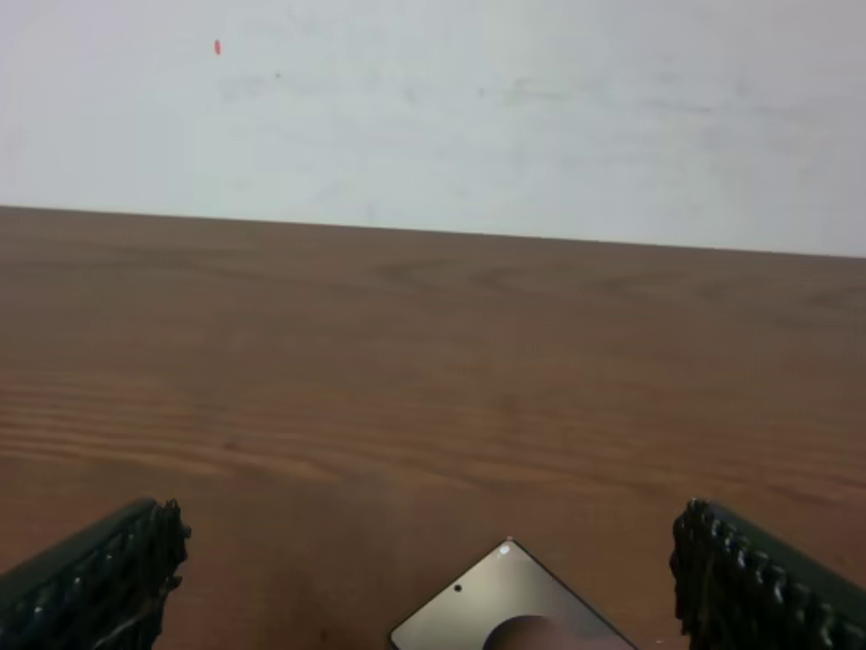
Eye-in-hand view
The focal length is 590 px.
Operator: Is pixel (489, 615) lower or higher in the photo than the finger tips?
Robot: lower
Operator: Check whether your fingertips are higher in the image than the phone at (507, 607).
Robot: yes
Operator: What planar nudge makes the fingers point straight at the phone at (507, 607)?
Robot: 3.4 cm to the right, 14.6 cm down
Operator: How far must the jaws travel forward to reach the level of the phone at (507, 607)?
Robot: about 10.1 cm
